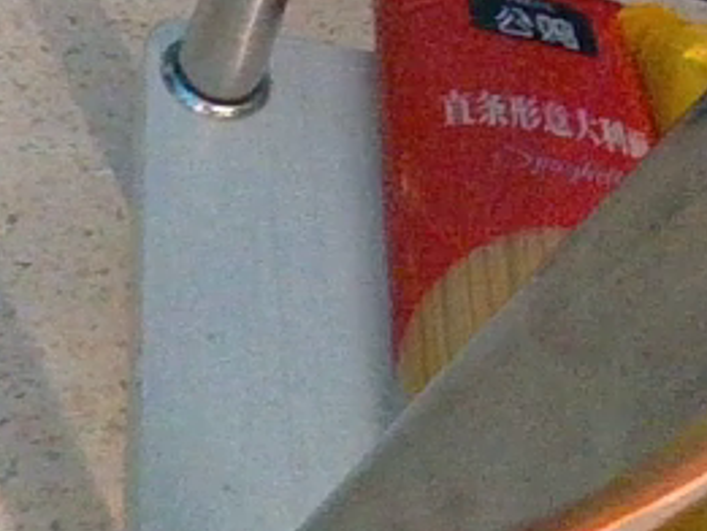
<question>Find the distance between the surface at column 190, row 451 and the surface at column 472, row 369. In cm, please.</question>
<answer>13.4cm.</answer>
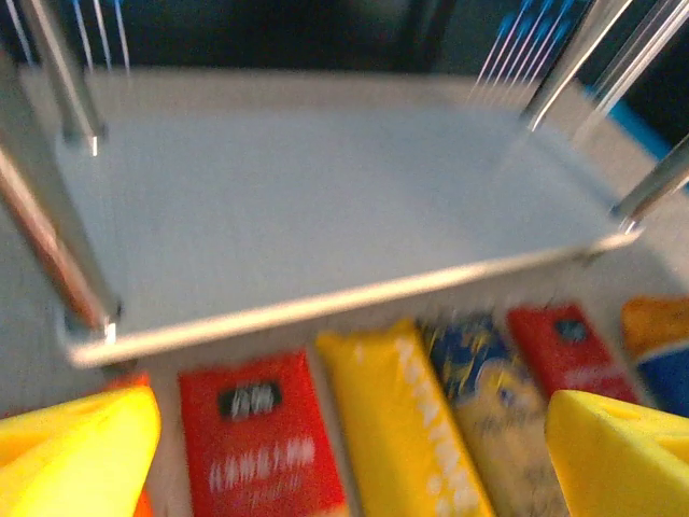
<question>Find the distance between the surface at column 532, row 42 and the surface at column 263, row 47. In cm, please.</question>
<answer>41.6cm.</answer>
